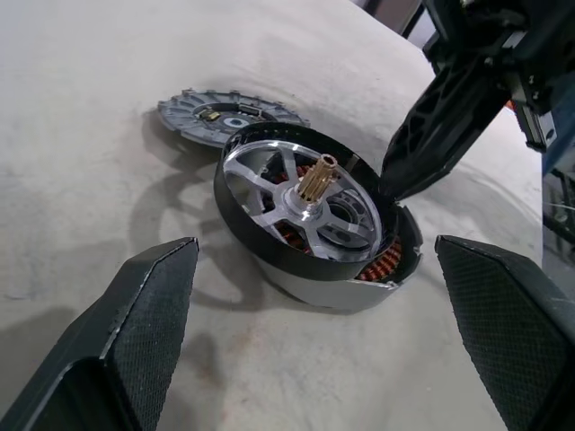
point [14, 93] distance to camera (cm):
18
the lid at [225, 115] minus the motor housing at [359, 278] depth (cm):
6
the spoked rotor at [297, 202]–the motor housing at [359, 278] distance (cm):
5
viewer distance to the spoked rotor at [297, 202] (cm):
17
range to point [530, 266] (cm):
7
